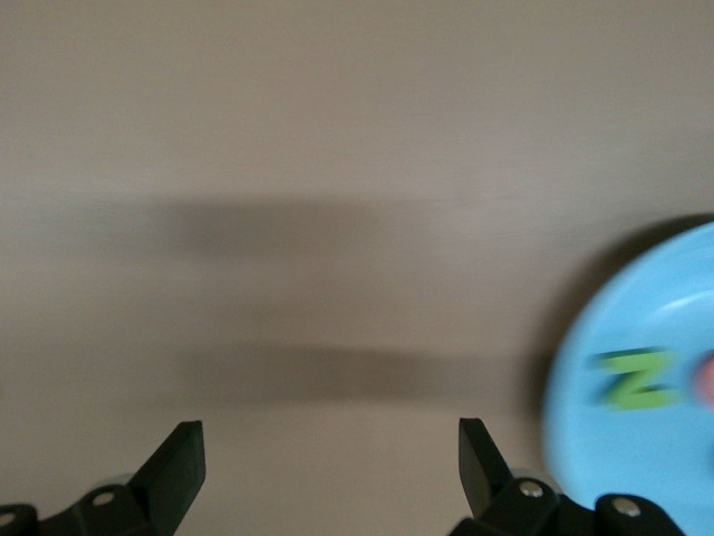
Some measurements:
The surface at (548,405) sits 0.23 m from the camera.
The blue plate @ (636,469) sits 0.22 m from the camera.
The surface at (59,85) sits 0.23 m from the camera.
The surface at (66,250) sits 0.24 m from the camera.
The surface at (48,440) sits 0.25 m from the camera.
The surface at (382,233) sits 0.23 m from the camera.
